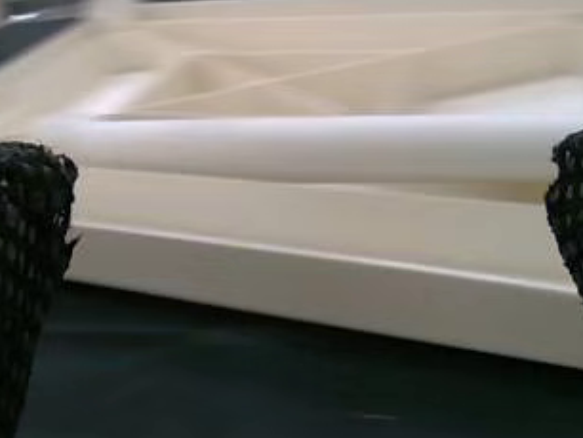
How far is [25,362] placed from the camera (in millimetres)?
81

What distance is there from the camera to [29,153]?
91mm

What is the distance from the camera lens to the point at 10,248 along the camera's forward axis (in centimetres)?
7.9

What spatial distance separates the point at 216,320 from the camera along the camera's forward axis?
268 mm

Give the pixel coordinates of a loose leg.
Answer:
(433, 151)

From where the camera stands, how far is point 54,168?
95 millimetres

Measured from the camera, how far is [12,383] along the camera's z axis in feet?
0.256
